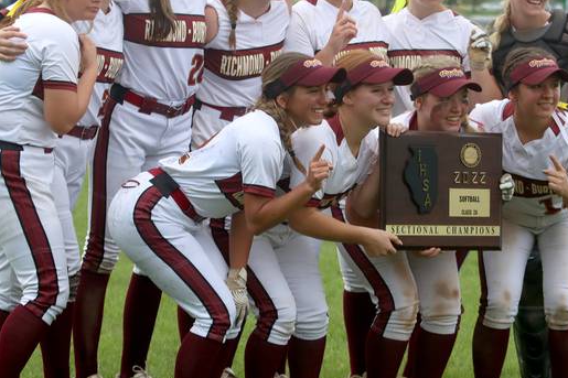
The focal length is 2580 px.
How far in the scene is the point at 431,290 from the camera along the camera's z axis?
11759mm

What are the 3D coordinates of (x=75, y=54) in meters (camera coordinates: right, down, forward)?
(-0.85, -0.55, 10.48)

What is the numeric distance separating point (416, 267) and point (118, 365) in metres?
2.30

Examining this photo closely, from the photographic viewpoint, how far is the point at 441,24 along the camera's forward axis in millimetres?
13082

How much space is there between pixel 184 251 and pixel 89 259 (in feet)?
5.65

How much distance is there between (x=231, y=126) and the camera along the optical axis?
10567 mm

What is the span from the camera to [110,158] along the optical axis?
12134mm

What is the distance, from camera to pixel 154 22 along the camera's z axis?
12.1 m

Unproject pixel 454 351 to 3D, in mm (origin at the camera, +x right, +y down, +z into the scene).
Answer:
(984, 934, 14836)

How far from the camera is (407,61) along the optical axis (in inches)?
512

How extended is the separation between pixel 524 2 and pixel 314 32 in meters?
1.07

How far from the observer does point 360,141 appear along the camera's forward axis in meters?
11.1

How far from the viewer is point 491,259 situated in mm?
12041

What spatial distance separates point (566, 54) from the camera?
41.2 ft

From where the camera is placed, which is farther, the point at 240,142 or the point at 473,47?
the point at 473,47

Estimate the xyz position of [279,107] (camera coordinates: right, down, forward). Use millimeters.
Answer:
(-18, -335, 10570)

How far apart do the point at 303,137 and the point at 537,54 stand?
143 centimetres

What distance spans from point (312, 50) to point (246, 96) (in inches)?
17.5

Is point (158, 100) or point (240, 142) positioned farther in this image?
point (158, 100)

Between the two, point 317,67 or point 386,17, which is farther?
point 386,17

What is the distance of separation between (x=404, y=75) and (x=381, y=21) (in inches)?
93.4
